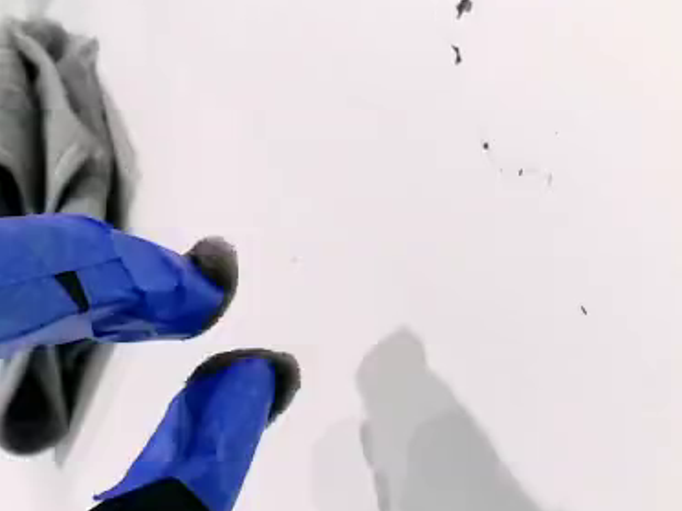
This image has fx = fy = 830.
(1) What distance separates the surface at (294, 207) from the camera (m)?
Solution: 0.19 meters
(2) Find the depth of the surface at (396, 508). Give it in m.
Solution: 0.14 meters
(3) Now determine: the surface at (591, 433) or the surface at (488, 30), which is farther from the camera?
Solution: the surface at (488, 30)
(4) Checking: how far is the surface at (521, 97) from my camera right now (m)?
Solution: 0.13 meters
